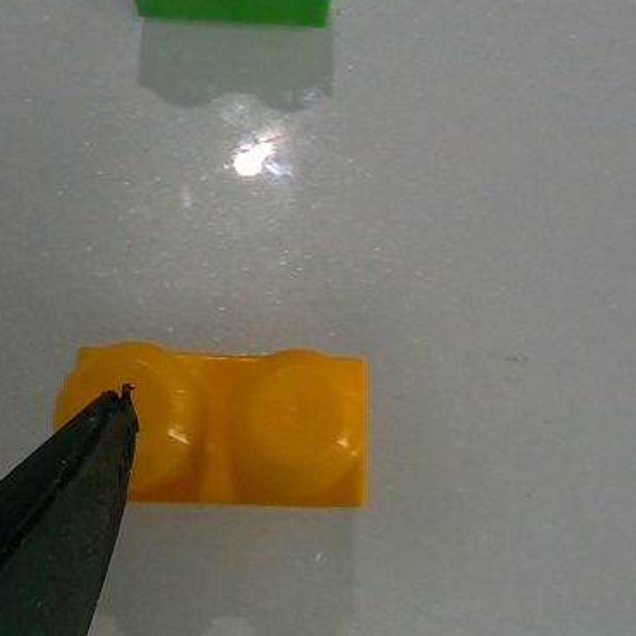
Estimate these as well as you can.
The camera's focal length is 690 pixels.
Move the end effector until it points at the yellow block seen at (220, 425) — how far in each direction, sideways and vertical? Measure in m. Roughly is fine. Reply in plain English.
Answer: For the TCP to aim directly at the yellow block seen at (220, 425), the required in-plane correction is 0.03 meters to the left and 0.03 meters down.
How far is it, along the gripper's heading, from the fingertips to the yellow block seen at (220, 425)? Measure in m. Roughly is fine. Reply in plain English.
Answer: The remaining forward travel before the fingers are even with the yellow block seen at (220, 425) is 0.02 meters.
